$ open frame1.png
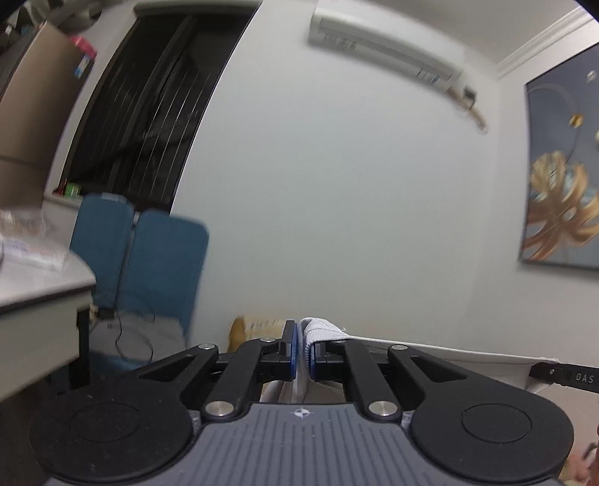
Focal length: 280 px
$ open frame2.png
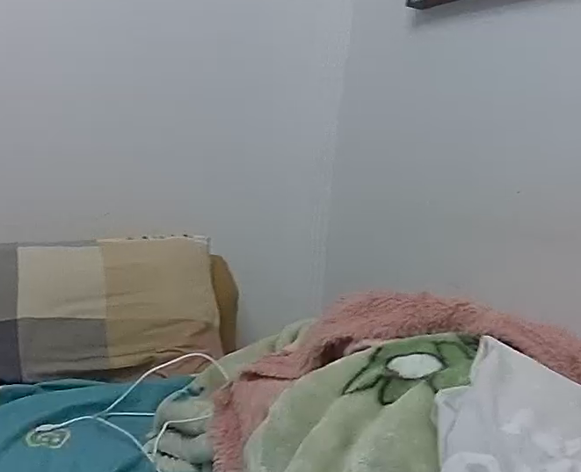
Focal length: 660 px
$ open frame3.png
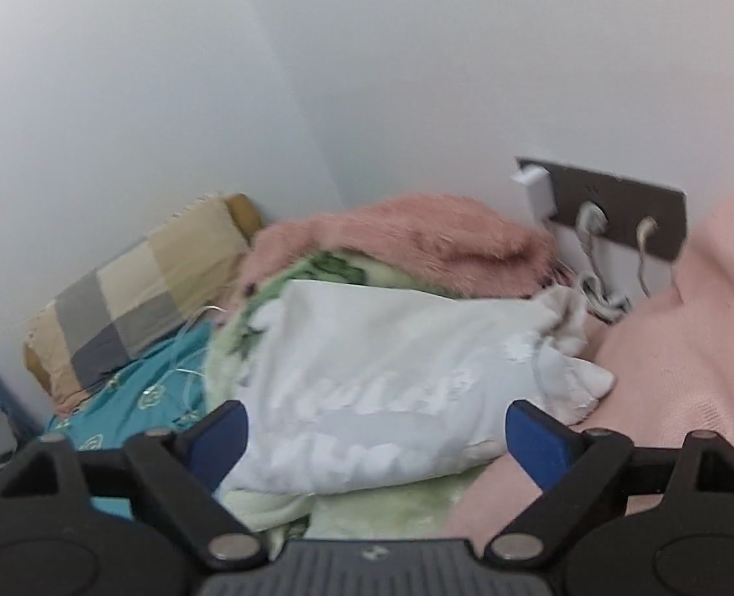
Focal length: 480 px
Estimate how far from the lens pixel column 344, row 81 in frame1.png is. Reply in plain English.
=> That's 117.7 cm.
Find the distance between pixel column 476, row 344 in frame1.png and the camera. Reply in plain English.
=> Around 115.2 cm.
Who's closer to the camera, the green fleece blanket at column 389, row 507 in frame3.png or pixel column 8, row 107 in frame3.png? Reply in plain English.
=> It looks like the green fleece blanket at column 389, row 507 in frame3.png is nearer.
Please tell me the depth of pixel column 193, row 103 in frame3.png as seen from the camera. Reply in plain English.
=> Around 128.5 cm.
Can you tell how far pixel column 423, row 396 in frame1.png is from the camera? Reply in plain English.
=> 6.3 cm, roughly.
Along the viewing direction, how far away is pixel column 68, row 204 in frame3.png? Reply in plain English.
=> Roughly 123.3 cm.
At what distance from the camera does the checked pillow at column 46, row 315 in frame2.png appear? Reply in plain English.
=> It's 116.5 cm away.
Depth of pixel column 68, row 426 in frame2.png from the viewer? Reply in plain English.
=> I'd say 97.1 cm.
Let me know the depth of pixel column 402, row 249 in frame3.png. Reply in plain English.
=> About 51.1 cm.
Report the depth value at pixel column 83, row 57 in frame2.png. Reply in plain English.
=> Approximately 139.3 cm.
